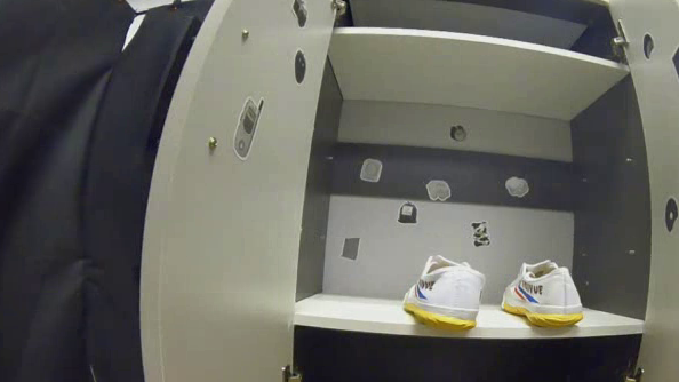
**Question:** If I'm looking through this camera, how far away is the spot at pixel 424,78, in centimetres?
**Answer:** 62.8

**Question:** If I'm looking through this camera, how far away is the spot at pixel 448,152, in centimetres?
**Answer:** 70.4

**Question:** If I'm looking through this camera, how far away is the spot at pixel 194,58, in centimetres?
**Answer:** 19.9

